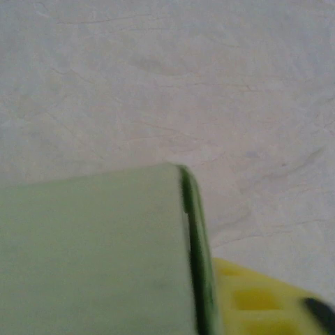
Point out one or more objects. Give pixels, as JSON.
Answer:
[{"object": "green panel", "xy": [79, 252]}]

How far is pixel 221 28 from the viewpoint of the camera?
240 millimetres

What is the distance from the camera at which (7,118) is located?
215mm

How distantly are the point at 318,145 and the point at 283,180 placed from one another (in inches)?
2.02

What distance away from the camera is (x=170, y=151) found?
9.23 inches

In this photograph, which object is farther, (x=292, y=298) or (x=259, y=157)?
(x=259, y=157)

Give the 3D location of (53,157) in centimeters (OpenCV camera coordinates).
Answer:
(-8.9, -0.7, 22.1)

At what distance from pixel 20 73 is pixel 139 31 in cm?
9.8

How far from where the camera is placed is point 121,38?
0.227m

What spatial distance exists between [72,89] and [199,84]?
10.5 centimetres

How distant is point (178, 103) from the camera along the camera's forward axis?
0.770ft

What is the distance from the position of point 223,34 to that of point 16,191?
214 millimetres

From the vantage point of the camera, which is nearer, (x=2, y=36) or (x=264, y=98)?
(x=2, y=36)

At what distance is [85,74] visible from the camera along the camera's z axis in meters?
0.223

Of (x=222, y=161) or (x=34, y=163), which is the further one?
(x=222, y=161)

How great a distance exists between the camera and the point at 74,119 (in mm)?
222

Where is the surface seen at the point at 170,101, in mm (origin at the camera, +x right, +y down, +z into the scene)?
(3, -56, 234)

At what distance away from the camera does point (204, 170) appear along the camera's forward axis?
23.9 centimetres
